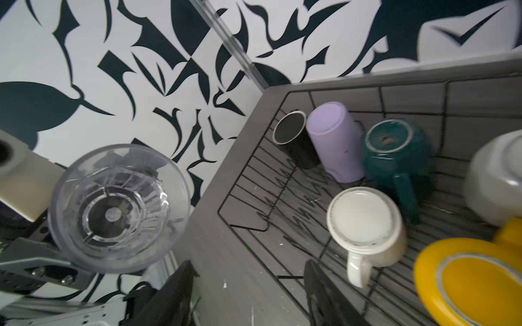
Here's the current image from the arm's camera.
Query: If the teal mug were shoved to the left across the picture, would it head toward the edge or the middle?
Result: the middle
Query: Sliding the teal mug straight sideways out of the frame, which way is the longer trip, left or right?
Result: left
